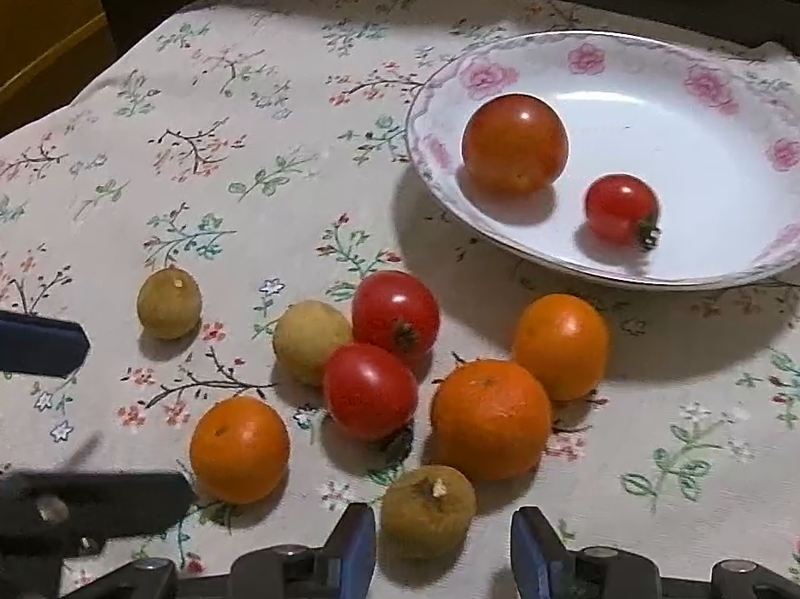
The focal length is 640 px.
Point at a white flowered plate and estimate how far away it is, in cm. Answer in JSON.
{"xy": [607, 39], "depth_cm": 29.0}
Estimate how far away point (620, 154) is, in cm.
27.2
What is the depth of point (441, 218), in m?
0.261
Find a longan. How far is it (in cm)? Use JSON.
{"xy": [428, 511], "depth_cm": 16.7}
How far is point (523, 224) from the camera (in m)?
0.245
